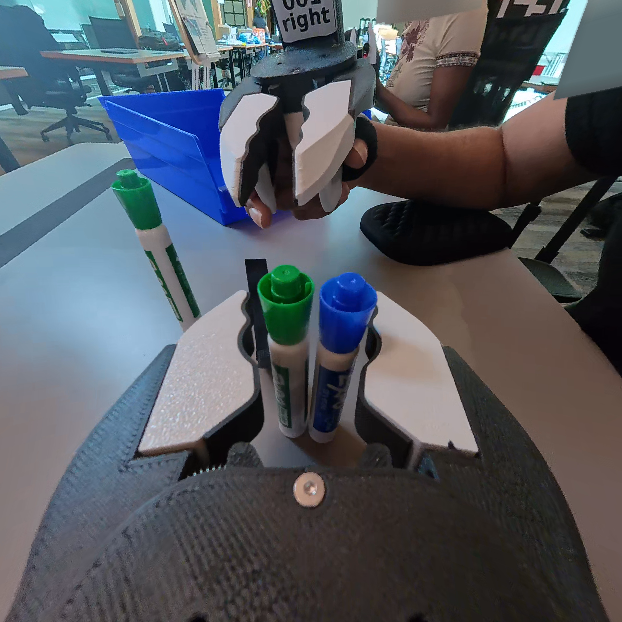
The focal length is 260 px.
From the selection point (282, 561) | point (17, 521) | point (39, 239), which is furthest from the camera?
point (39, 239)

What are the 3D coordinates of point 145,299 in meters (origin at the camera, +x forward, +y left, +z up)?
(0.242, 0.153, 0.011)

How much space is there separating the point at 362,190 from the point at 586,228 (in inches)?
100.61

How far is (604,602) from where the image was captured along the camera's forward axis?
0.390 feet

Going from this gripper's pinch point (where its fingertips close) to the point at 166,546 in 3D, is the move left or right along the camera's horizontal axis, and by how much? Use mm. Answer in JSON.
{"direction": "left", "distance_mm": 23}

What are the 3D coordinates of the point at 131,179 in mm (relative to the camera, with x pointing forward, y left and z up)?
(134, 92, 68)

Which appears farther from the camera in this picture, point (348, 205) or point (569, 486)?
point (348, 205)

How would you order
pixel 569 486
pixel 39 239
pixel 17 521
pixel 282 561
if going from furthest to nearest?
pixel 39 239 → pixel 569 486 → pixel 17 521 → pixel 282 561

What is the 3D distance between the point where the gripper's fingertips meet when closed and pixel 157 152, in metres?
0.348

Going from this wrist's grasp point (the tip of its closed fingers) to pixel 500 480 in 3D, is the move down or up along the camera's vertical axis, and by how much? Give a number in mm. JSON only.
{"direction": "down", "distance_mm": 45}

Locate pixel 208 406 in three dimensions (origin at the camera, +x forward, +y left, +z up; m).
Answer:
(0.070, 0.028, -0.025)

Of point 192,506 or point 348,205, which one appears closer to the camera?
point 192,506

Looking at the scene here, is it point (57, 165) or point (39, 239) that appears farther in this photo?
point (57, 165)

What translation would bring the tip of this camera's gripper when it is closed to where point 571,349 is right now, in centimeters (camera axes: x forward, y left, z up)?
(7.7, -22.1, -4.2)

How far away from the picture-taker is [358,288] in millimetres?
79

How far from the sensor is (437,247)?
11.42 inches

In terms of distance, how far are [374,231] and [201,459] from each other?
0.306 meters

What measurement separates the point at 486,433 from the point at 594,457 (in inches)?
6.94

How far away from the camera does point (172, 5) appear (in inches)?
28.07

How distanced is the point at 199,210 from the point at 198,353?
344 millimetres

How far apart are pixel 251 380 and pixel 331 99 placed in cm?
15.5

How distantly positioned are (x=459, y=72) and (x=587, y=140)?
855 millimetres

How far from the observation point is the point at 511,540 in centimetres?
4.7

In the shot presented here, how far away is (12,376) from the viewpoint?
0.602ft

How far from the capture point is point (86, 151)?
0.525 meters

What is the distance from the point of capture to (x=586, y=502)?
145 millimetres

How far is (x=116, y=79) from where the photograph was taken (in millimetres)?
2843
